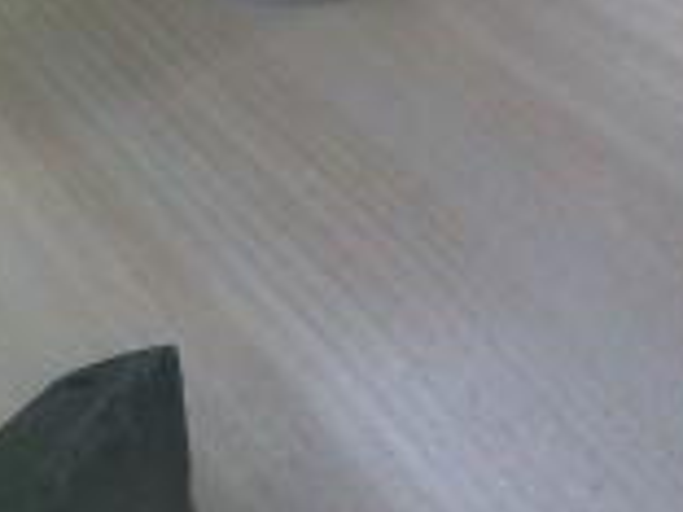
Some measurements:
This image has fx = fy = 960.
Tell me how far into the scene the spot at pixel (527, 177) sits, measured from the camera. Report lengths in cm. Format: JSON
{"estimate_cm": 13.3}
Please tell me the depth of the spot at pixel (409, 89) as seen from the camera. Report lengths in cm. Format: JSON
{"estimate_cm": 14.4}
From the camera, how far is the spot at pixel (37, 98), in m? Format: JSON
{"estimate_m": 0.151}
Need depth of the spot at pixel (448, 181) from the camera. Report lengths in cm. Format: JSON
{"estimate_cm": 13.4}
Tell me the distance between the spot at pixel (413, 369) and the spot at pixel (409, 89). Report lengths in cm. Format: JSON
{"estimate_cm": 4.7}
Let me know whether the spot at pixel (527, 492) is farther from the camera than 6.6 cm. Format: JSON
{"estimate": true}
